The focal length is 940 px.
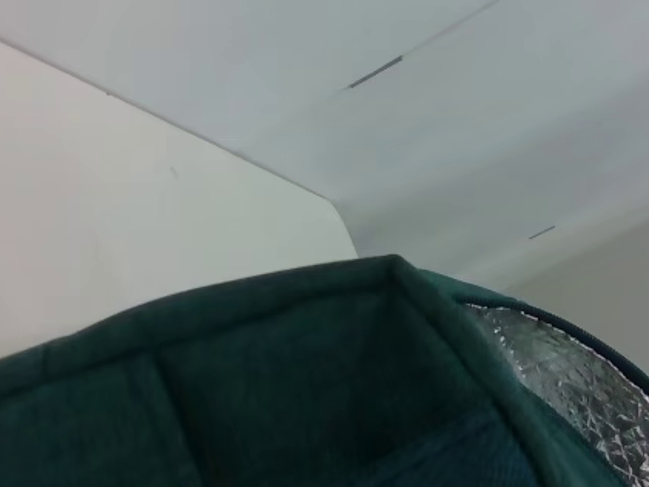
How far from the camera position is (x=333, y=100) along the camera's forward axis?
68.2 cm

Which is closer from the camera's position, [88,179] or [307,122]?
[88,179]

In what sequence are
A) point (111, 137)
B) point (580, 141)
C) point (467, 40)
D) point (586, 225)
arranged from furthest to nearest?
point (586, 225) > point (580, 141) > point (467, 40) > point (111, 137)

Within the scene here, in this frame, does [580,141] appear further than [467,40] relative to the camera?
Yes

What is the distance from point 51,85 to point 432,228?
645mm

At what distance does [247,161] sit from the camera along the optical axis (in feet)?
2.396

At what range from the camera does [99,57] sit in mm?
527

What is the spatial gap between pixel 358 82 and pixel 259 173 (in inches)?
4.87

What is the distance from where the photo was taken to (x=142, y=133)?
0.589 metres

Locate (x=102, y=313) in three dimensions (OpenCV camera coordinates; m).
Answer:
(-0.106, 0.034, 0.457)

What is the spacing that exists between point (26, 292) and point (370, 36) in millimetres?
297

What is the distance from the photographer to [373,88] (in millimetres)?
686

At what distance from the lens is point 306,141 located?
0.731 meters

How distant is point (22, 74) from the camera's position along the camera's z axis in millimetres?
491

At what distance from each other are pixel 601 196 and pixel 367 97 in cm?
63.8

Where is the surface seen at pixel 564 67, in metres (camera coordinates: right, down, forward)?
(0.198, -0.145, 0.773)

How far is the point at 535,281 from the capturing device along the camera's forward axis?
1539 mm

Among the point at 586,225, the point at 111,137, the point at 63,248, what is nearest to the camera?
the point at 63,248

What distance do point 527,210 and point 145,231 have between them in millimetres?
729

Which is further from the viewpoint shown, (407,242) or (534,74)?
(407,242)

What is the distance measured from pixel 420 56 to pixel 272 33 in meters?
0.138

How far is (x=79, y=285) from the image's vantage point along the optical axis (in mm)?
451

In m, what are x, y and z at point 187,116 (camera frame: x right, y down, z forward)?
(-0.090, -0.084, 0.628)
